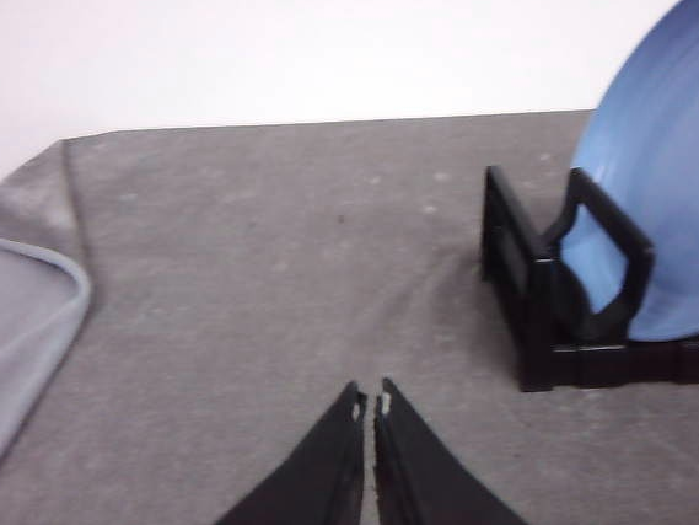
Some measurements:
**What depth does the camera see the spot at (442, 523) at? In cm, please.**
About 7.3 centimeters

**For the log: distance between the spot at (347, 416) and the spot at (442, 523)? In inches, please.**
About 1.4 inches

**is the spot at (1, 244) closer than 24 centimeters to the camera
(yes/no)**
No

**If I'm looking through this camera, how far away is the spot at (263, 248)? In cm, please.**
About 44.6 centimeters

